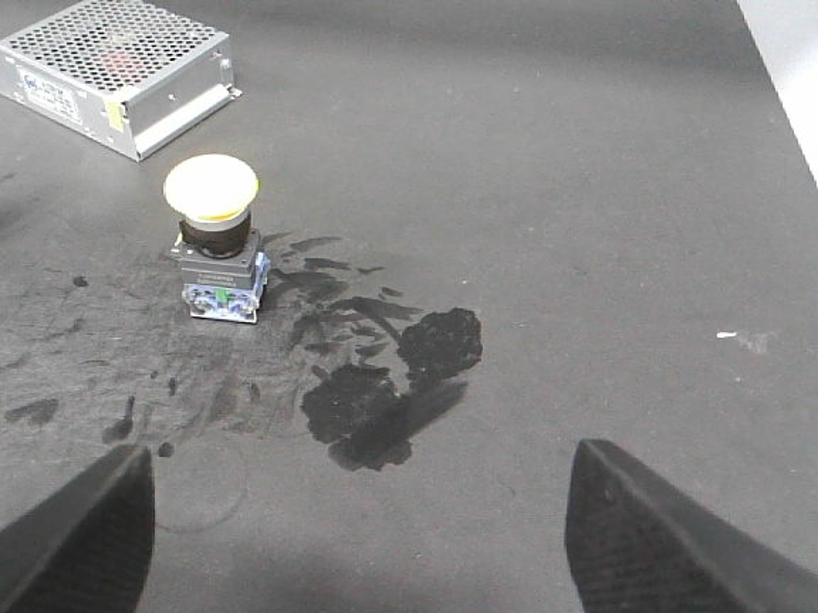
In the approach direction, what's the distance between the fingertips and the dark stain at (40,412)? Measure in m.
0.172
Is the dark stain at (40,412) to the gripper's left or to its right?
left
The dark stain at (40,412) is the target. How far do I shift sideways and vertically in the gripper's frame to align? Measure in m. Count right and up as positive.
-0.138, -0.078
